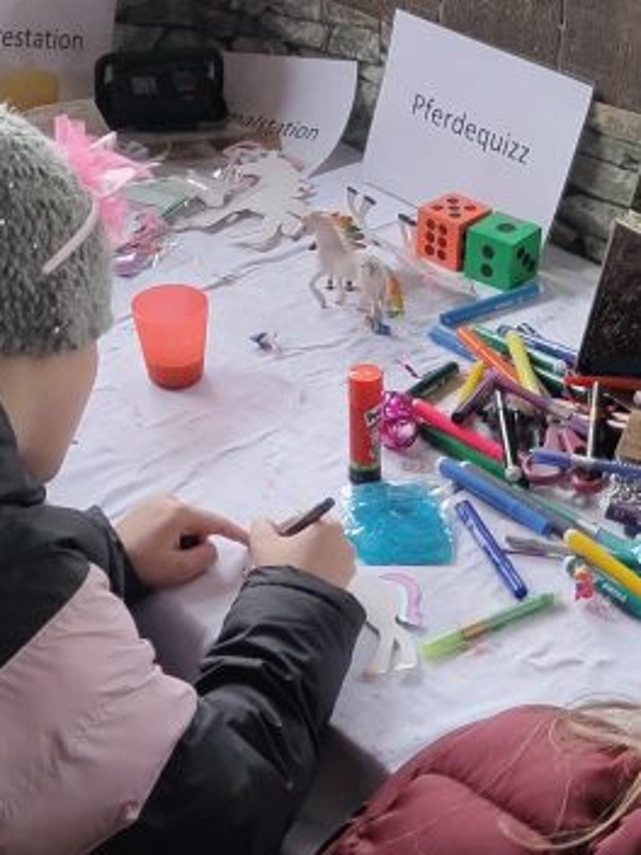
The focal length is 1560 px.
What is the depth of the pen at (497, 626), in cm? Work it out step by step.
Edges: (420, 658), (559, 597)
Real size across the line of sight ≈ 13.0 cm
Apparent size = sqrt((559 - 420)^2 + (658 - 597)^2) = 152 px
Depth = focal length * real size / apparent size = 1560 * 13.0 / 152 = 133.4 cm
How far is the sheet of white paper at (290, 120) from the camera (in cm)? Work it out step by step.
Edges: (224, 97), (356, 97)
Real size across the line of sight ≈ 19.3 cm
Apparent size = 356 - 224 = 132 px
Depth = focal length * real size / apparent size = 1560 * 19.3 / 132 = 228.1 cm
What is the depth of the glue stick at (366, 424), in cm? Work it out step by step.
Edges: (364, 363), (364, 484)
Real size across the line of sight ≈ 11.8 cm
Apparent size = 484 - 363 = 121 px
Depth = focal length * real size / apparent size = 1560 * 11.8 / 121 = 152.1 cm
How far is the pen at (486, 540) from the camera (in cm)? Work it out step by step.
Edges: (453, 493), (526, 599)
Real size across the line of sight ≈ 11.7 cm
Apparent size = sqrt((526 - 453)^2 + (599 - 493)^2) = 129 px
Depth = focal length * real size / apparent size = 1560 * 11.7 / 129 = 141.5 cm
